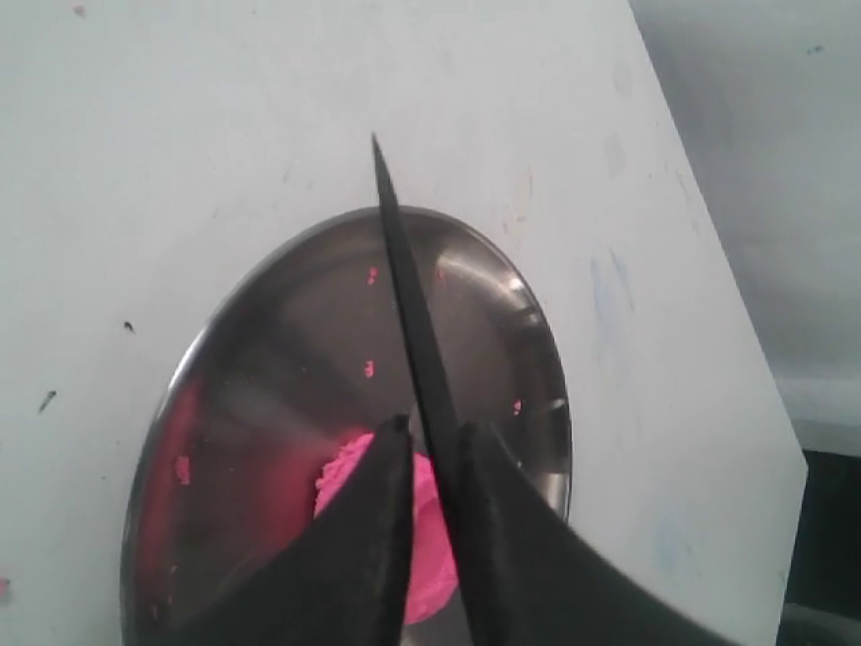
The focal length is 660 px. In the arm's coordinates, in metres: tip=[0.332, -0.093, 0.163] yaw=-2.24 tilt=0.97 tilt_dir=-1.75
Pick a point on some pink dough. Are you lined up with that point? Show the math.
Pink dough: pixel (432, 575)
Going straight down, the gripper lands at: (71, 406)
Offset right in the image ≈ 0.126 m
Offset up in the image ≈ -0.077 m
Image right, in the arm's axes = (cos(yaw), sin(yaw)) = (cos(-2.24), sin(-2.24)) = (-0.620, -0.784)
Image up, in the arm's axes = (-sin(yaw), cos(yaw)) = (0.784, -0.620)
Move = offset right × image right + offset up × image up = 0.126 × (-0.620, -0.784) + (-0.077) × (0.784, -0.620) = (-0.138, -0.051) m
Target = tip + move = (0.332, -0.093) + (-0.138, -0.051) = (0.194, -0.144) m
Distance to move = √((-0.138)² + (-0.051)²) = 0.147 m
Lined up (within 0.02 m)? 0.147 ≥ 0.02, so no
